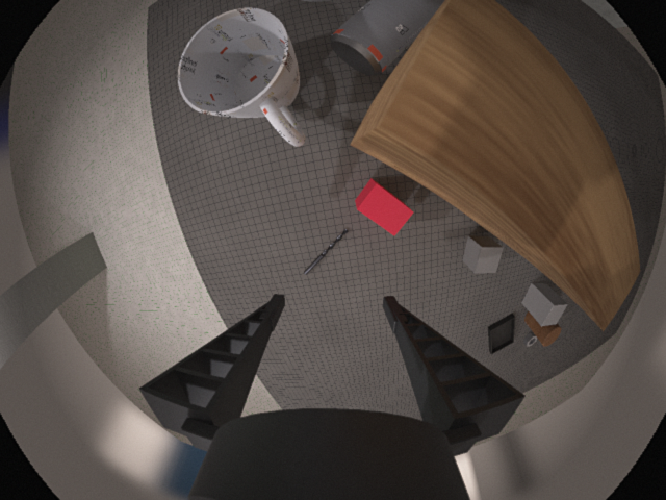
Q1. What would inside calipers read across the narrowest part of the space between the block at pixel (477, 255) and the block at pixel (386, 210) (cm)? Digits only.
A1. 8.9

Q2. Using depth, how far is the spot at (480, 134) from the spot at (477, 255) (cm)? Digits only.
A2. 21.6

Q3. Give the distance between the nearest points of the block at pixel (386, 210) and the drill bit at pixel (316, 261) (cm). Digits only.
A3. 2.9

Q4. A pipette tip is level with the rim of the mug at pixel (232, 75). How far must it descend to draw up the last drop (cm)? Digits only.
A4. 7.8

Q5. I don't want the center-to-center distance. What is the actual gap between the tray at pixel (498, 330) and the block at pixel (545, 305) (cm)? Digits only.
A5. 2.2

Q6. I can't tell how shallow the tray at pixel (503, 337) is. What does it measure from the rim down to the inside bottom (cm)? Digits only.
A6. 0.8

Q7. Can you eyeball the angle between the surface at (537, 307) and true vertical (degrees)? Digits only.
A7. 0

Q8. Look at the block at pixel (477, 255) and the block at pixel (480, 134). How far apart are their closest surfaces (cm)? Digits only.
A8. 0.7

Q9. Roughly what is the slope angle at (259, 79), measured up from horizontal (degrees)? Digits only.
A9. 0

